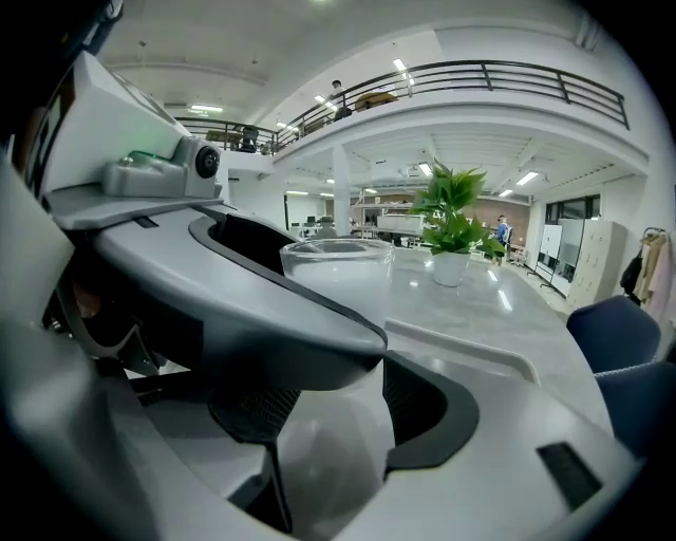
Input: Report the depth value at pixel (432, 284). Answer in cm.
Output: 42.0
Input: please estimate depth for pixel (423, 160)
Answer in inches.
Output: 124.2
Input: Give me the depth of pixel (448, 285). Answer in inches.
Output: 15.9
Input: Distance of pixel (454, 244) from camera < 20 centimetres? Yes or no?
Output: No
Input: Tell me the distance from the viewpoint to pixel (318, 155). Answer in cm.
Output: 320.4
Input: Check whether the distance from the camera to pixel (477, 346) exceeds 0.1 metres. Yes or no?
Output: Yes
